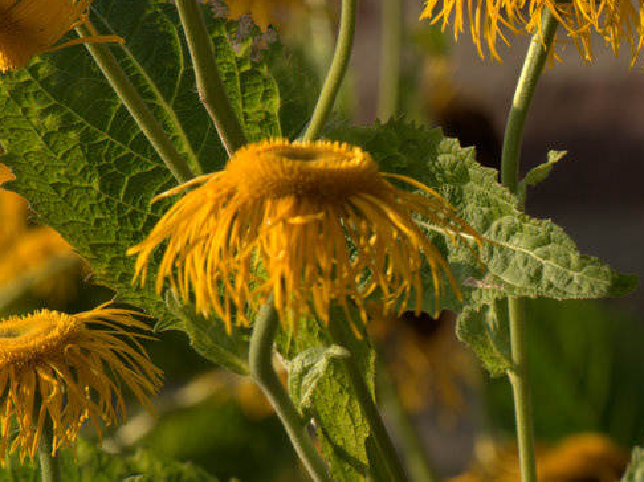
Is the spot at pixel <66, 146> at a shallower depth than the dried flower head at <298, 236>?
no
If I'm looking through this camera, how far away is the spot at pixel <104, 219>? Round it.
approximately 0.46 m
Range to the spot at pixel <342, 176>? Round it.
approximately 0.39 m
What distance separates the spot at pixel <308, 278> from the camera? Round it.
approximately 0.39 m
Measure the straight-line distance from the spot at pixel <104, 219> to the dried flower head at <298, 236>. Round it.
approximately 0.09 m
